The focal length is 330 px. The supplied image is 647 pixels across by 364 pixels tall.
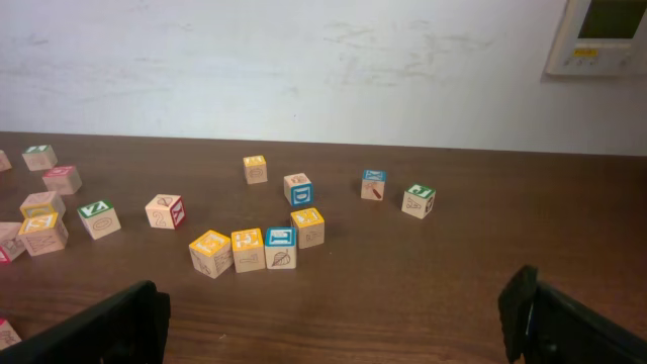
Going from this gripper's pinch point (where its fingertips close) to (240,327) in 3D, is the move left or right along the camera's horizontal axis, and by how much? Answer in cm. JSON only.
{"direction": "left", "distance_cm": 6.9}

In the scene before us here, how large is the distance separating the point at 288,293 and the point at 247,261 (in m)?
0.055

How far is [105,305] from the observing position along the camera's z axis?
0.072 m

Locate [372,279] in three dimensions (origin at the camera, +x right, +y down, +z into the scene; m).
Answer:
(0.052, 0.099, 0.331)

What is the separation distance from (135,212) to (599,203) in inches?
25.21

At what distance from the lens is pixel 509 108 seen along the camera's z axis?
0.587 m

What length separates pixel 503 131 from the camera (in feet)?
1.997

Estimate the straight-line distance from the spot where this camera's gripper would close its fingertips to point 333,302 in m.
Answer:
0.226

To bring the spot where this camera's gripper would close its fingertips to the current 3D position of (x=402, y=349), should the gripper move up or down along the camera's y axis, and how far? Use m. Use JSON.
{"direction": "down", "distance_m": 0.102}

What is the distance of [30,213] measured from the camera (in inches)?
15.31

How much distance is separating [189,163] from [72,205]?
17.5cm

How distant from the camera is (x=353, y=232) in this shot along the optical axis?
0.398 metres

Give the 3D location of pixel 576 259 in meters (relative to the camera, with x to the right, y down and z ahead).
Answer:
(0.285, 0.087, 0.361)

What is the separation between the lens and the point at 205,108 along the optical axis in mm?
619

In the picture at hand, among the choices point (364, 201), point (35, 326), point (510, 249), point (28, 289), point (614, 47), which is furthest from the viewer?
point (614, 47)

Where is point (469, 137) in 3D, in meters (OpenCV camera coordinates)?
(0.281, -0.083, 0.617)

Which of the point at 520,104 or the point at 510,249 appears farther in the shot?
the point at 520,104

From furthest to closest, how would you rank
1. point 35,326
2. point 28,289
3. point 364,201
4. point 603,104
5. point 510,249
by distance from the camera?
point 603,104 > point 364,201 > point 510,249 > point 28,289 > point 35,326

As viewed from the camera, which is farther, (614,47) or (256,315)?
(614,47)

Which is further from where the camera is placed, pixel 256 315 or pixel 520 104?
pixel 520 104

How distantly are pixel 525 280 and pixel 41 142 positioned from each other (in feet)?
2.647

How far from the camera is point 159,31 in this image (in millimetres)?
556

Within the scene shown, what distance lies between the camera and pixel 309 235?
0.365 metres

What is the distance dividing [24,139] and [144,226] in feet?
1.501

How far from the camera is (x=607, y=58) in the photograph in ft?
1.733

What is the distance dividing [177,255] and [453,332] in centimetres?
28.7

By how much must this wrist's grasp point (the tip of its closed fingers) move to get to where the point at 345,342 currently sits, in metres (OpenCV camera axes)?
(0.021, 0.099, 0.176)
